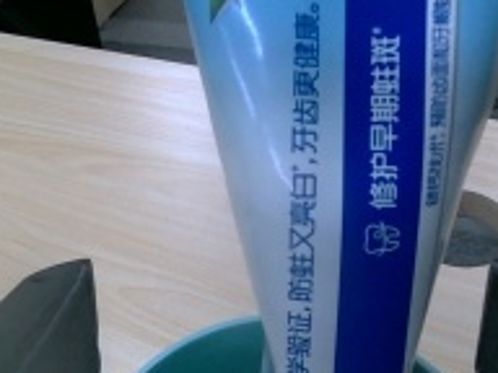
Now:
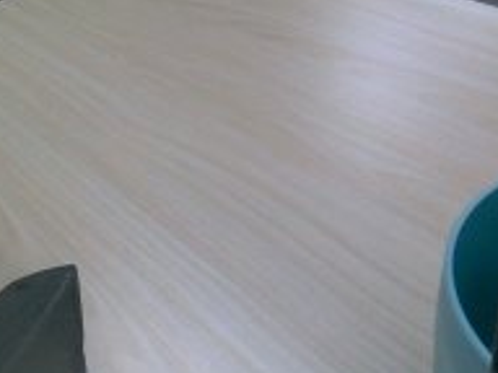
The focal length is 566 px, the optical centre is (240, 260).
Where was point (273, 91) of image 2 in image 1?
[0, 210]
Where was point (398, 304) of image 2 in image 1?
out of view
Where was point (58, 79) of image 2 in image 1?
out of view
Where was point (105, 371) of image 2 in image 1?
out of view
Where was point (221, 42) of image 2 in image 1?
out of view
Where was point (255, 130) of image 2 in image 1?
out of view
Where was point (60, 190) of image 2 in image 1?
out of view
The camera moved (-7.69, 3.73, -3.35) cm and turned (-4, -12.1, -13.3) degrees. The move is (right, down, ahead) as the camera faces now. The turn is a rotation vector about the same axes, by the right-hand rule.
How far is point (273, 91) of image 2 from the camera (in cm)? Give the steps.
In image 1: (0, 210)
Lens distortion: small
With the camera's turn undone = (0, 210) rotated by (4, 12.1, 13.3) degrees = (149, 136)
Parallax in x = 149 − 273 = -124 px
Pixels from centre = 149 − 240 = -91 px
Depth = (focal length × move right − pixels from centre × move ahead) ÷ parallax = (566 × (-7.69) − (-91) × (-3.35)) ÷ (-124) = (-4352.54 − 304.85) ÷ (-124) = -4657.39 ÷ (-124) = 37.6 cm
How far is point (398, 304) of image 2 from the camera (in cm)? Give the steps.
In image 1: out of view, so can't triangulate
Estimated depth ≈ 26.2 cm
